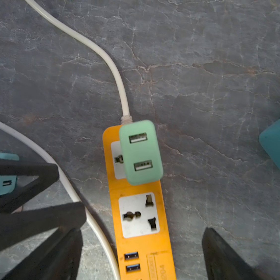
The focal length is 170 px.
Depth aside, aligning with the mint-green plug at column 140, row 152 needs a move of 0.0 inches to the right and 1.2 inches up.
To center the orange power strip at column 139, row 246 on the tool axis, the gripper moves 0.0 inches to the left and 2.3 inches down.
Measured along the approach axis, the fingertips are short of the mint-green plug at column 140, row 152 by 1.5 inches.
